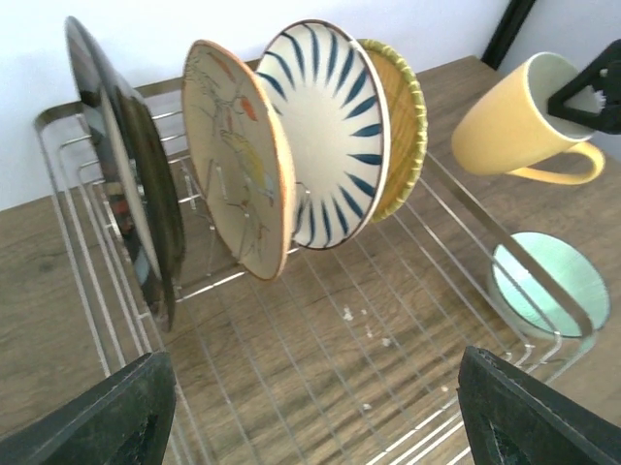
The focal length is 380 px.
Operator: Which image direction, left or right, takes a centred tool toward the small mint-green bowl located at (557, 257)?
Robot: Right.
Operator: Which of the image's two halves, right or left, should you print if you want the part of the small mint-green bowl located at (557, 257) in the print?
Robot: Right.
